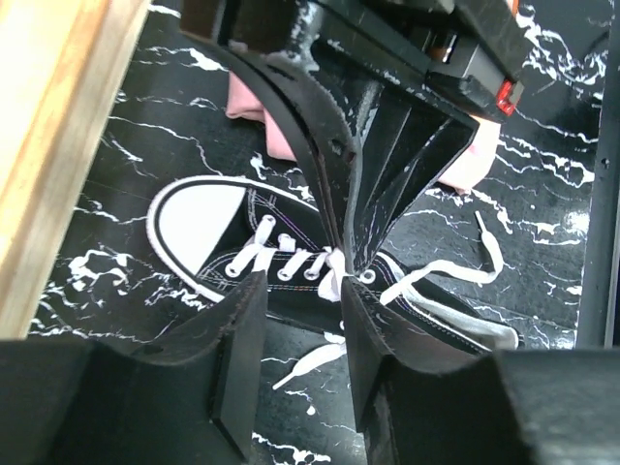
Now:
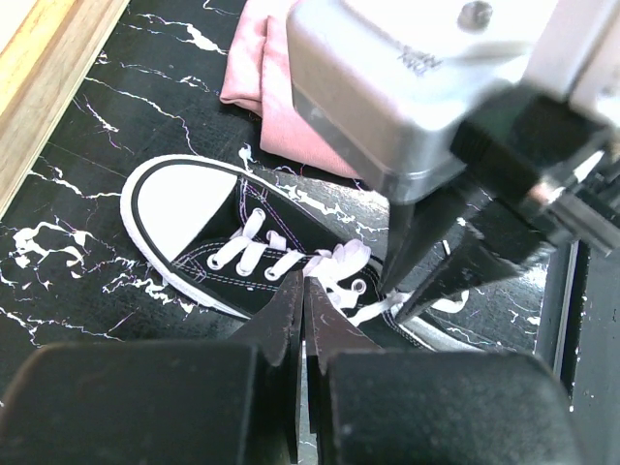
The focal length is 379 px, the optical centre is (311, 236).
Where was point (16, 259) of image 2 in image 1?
[74, 284]
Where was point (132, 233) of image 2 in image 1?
[158, 253]
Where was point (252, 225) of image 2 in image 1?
[262, 231]
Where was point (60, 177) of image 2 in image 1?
[99, 209]
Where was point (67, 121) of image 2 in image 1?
[99, 158]
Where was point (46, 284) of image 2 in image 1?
[99, 303]
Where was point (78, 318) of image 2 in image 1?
[129, 329]
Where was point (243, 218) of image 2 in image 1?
[254, 226]
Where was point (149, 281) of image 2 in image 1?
[184, 291]
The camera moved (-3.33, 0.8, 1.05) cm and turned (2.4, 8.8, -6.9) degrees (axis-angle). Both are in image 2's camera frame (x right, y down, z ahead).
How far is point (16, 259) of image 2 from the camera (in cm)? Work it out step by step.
Same point in image 1: (74, 284)
Lens distortion: small
Without the rotation = (74, 284) rotated by (-2.4, -8.8, 6.9) degrees = (-24, 271)
Shift in x = -24 - 16 = -40 px
Pixels from centre = -24 - 311 = -335 px
Depth = (focal length · move right - pixels from centre · move ahead) / shift = (379 · (-3.33) - (-335) · 1.05) / (-40) = (-1262.07 - (-351.75)) / (-40) = -910.32 / (-40) = 22.8 cm
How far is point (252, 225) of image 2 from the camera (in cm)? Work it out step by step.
Same point in image 1: (262, 231)
Lens distortion: small
Without the rotation = (262, 231) rotated by (-2.4, -8.8, 6.9) degrees = (201, 237)
Shift in x = 201 - 252 = -51 px
Pixels from centre = 201 - 311 = -110 px
Depth = (focal length · move right - pixels from centre · move ahead) / shift = (379 · (-3.33) - (-110) · 1.05) / (-51) = (-1262.07 - (-115.5)) / (-51) = -1146.57 / (-51) = 22.5 cm
